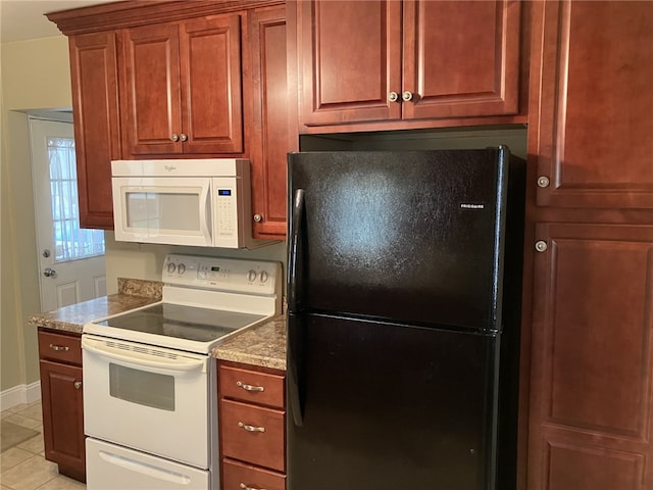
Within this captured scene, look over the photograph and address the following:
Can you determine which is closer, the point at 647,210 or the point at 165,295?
the point at 647,210

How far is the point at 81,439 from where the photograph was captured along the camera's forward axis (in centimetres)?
276

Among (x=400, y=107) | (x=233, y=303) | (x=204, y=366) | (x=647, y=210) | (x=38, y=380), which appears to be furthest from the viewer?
(x=38, y=380)

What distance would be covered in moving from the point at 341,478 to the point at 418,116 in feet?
4.13

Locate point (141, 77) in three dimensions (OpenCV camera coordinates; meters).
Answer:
(-0.91, -0.82, 2.65)

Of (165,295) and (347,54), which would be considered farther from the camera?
(165,295)

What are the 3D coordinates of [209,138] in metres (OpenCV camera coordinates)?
(-0.55, -0.50, 2.54)

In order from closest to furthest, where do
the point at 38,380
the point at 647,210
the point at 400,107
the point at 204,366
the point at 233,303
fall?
the point at 647,210 → the point at 400,107 → the point at 204,366 → the point at 233,303 → the point at 38,380

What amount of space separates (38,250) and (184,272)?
162 cm

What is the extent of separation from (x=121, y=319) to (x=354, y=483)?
1.43 m

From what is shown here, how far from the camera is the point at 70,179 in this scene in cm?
423

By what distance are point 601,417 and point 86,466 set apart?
230cm

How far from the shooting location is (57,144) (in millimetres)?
4051

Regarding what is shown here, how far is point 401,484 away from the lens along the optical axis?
1.76m

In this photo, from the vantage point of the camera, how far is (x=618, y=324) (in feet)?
5.28

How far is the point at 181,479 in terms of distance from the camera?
233 cm

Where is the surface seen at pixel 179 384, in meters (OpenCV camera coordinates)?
(-0.62, 0.59, 2.28)

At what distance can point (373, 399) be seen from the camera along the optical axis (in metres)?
1.77

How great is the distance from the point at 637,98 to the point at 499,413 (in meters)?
1.01

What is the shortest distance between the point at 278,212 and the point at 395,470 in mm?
1206

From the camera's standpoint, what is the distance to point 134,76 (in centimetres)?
267

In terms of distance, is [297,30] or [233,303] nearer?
[297,30]

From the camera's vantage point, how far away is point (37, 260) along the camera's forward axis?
12.8 ft
